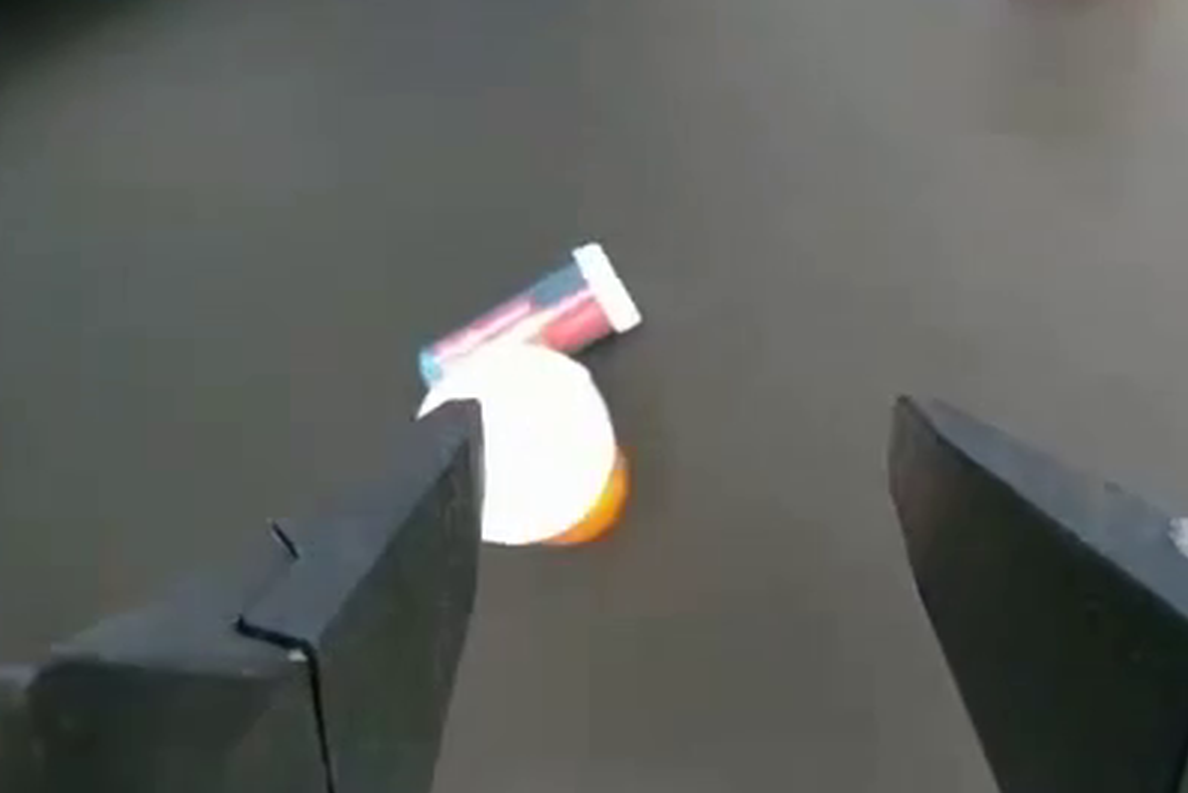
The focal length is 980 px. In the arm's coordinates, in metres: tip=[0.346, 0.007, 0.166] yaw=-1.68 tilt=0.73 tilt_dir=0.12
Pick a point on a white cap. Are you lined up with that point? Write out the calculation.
White cap: at (537, 450)
Spot straight below the gripper: (782, 563)
Gap right in the image ≈ -0.053 m
Gap up in the image ≈ 0.021 m
Image right, in the arm's axes = (cos(yaw), sin(yaw)) = (cos(-1.68), sin(-1.68)) = (-0.109, -0.994)
Image up, in the arm's axes = (-sin(yaw), cos(yaw)) = (0.994, -0.109)
Move = gap right × image right + gap up × image up = -0.053 × (-0.109, -0.994) + 0.021 × (0.994, -0.109) = (0.027, 0.050) m
New position = tip + move = (0.346, 0.007) + (0.027, 0.050) = (0.373, 0.057) m
Length of the move = √(0.027² + 0.050²) = 0.057 m
Lined up (within 0.02 m)? 0.057 ≥ 0.02, so no
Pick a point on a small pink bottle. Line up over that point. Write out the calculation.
Small pink bottle: at (537, 315)
Spot straight below the gripper: (782, 563)
Gap right in the image ≈ -0.067 m
Gap up in the image ≈ 0.069 m
Image right, in the arm's axes = (cos(yaw), sin(yaw)) = (cos(-1.68), sin(-1.68)) = (-0.109, -0.994)
Image up, in the arm's axes = (-sin(yaw), cos(yaw)) = (0.994, -0.109)
Move = gap right × image right + gap up × image up = -0.067 × (-0.109, -0.994) + 0.069 × (0.994, -0.109) = (0.076, 0.059) m
New position = tip + move = (0.346, 0.007) + (0.076, 0.059) = (0.422, 0.066) m
Length of the move = √(0.076² + 0.059²) = 0.096 m
Lined up before moving (within 0.02 m)? 0.096 ≥ 0.02, so no
